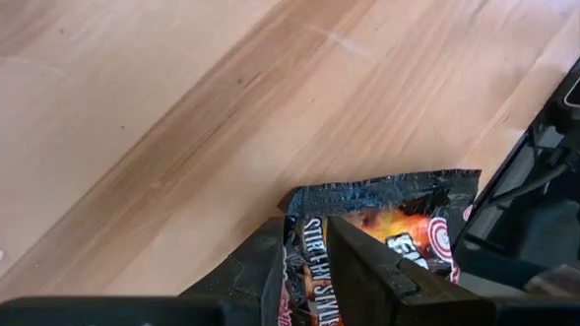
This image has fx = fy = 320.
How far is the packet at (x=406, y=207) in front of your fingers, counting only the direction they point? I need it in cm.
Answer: 4.4
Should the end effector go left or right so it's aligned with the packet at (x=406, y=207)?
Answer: right
